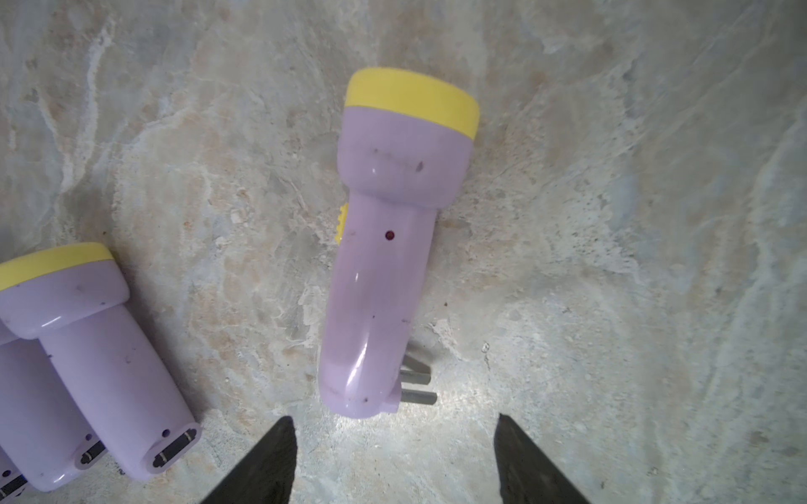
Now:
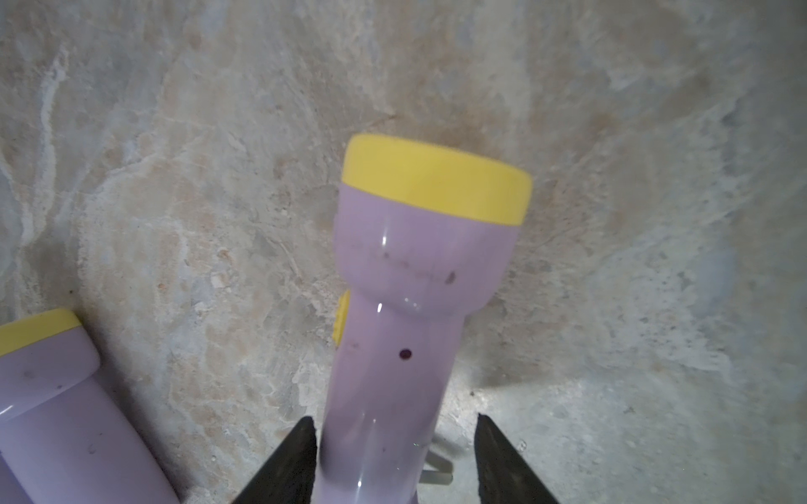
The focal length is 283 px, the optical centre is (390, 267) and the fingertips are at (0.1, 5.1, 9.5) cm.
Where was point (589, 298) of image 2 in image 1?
[534, 218]
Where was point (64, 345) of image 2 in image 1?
[100, 271]
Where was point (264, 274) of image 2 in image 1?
[276, 209]
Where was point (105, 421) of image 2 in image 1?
[135, 341]
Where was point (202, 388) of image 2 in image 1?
[219, 315]
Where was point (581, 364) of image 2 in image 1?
[530, 273]
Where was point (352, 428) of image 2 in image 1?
[350, 304]
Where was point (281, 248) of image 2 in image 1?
[291, 186]
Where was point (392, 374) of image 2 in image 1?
[380, 252]
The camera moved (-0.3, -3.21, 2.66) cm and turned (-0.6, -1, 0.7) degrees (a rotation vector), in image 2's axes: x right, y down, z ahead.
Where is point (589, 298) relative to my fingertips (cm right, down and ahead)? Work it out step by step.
Same point in image 1: (534, 218)
Lens distortion: small
With the camera's turn undone = (534, 218) rotated by (0.6, 1, -0.7) degrees = (540, 213)
Shift in y = 213 - 298 = -85 px
Pixels from centre = 213 - 267 = -54 px
Depth = (focal length · move down - pixels from centre · move ahead) / shift = (283 · (-3.21) - (-54) · 2.66) / (-85) = (-908.43 - (-143.64)) / (-85) = -764.79 / (-85) = 9.0 cm
Right of the camera = (x - centre x) · depth / focal length = (589 - 390) · 9.0 / 283 = 6.3 cm
Down from the camera = (y - centre y) · depth / focal length = (298 - 267) · 9.0 / 283 = 1.0 cm
Offset = (right, down, depth) - fingertips = (6.3, 1.0, 9.0) - (0.1, 5.1, 9.5) = (6.2, -4.1, -0.5) cm
Between the fingers? no
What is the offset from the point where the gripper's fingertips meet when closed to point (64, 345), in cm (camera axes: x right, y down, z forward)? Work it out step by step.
Same point in image 1: (100, 271)
Lens distortion: small, but non-square pixels can throw off triangulation
Estimated depth ≈ 13.3 cm
Right of the camera ≈ -15.4 cm
Down from the camera ≈ 3.4 cm
Offset = (right, down, depth) - fingertips = (-15.4, 3.4, 13.3) - (0.1, 5.1, 9.5) = (-15.5, -1.7, 3.8) cm
Between the fingers? no
